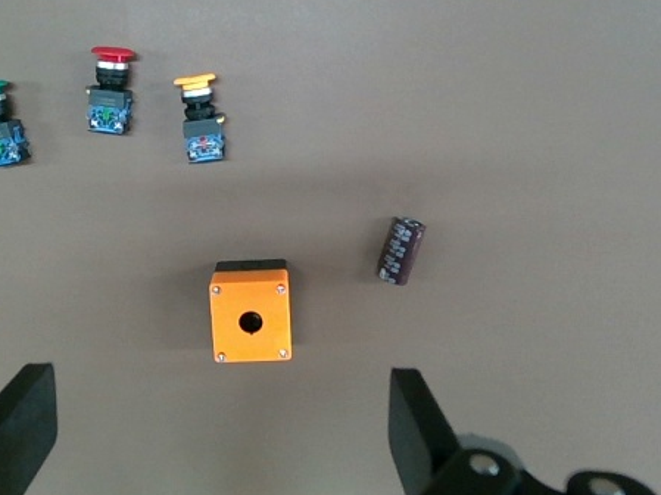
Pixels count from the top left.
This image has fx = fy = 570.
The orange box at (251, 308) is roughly 7.1 cm across.
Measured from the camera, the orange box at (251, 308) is 51.8 cm away.
